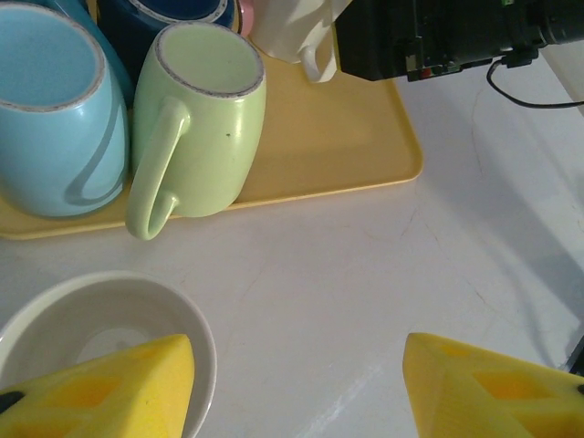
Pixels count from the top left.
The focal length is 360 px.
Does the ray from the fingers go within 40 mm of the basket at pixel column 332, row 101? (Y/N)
basket not found
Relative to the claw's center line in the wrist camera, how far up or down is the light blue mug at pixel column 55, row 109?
up 48 mm
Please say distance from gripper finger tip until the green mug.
131 mm
